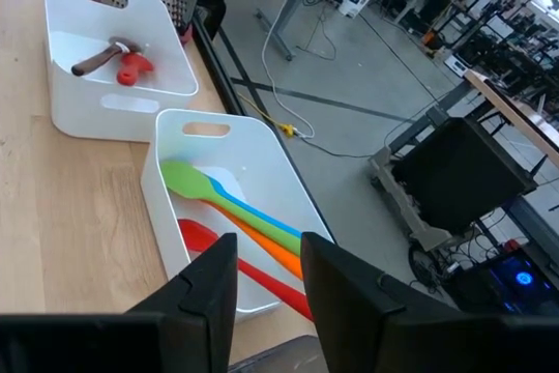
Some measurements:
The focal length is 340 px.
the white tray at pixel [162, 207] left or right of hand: left
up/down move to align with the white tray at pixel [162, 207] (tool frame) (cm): 6.4 down
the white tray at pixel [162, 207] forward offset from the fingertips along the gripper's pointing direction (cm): 17.8
